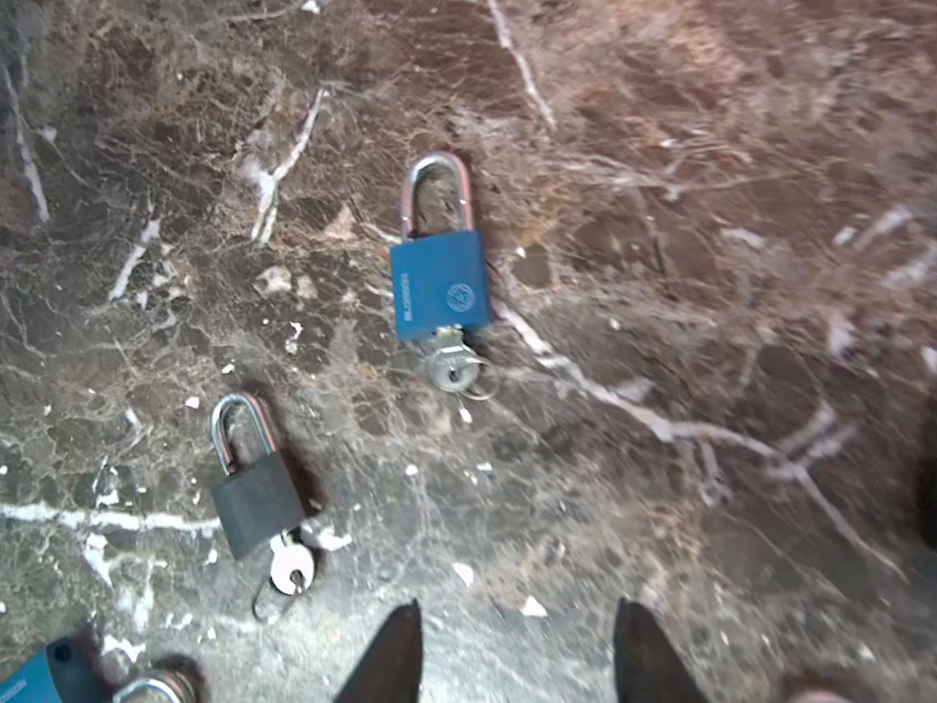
Operator: Which object has less sideways clearance from the picture's right border, the shiny shackle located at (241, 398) or the blue padlock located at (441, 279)?
Robot: the blue padlock
Operator: Without any mirroring error, which side of the gripper does the shiny shackle show up on in the camera image, left or right?
Robot: left
Operator: Sweeping upward from the bottom border of the picture, would the shiny shackle be reached after the blue padlock?
Robot: no
Operator: If the photo is cropped starting at the upper edge, would the shiny shackle be removed before the blue padlock?
Robot: no
